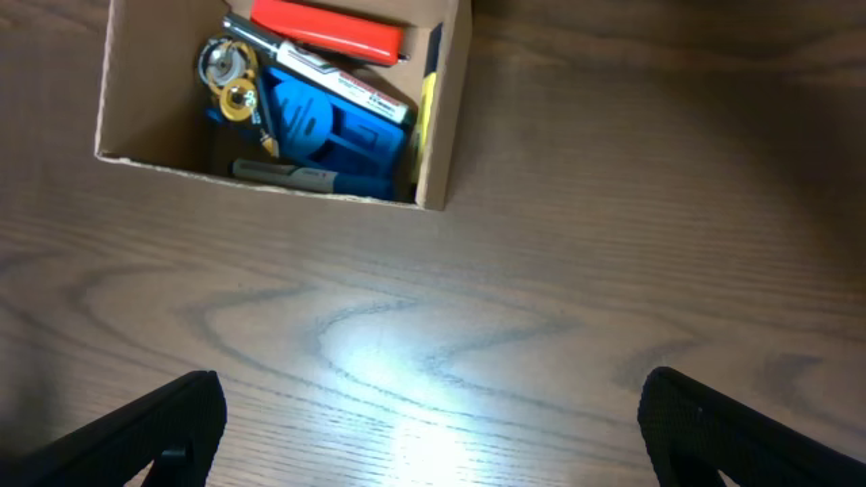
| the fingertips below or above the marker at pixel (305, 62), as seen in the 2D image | Below |
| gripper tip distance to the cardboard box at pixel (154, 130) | 0.277 m |
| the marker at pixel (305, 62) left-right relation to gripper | Left |
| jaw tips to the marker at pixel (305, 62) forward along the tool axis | 0.241 m |
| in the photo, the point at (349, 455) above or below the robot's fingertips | Below |
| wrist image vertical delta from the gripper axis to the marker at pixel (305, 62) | 0.059 m up |
